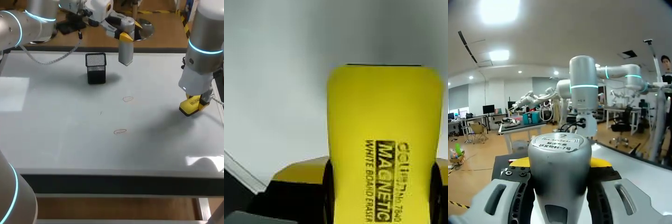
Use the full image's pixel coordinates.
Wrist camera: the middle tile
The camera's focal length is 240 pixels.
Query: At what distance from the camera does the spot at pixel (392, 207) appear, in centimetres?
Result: Maybe 10cm.
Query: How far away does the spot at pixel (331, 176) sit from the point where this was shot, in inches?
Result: 4in or so.
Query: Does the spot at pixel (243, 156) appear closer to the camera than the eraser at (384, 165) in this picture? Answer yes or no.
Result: no
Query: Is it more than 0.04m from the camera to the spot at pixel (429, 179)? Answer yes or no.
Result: yes
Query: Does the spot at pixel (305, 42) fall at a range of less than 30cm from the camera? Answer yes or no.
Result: yes
